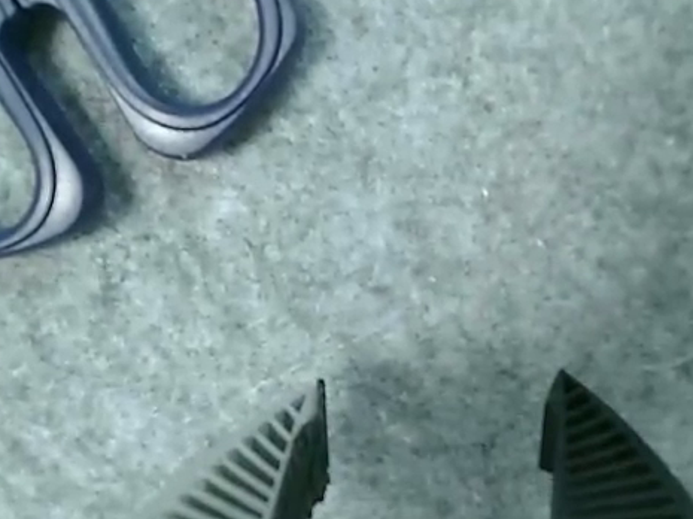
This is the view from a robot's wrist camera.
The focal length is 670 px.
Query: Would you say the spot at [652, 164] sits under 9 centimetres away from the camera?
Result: no
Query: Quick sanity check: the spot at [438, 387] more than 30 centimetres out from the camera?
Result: no
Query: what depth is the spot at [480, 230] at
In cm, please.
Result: Relative to the camera, the spot at [480, 230] sits at a depth of 11.8 centimetres.
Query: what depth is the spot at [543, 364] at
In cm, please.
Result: The spot at [543, 364] is at a depth of 12.1 centimetres.
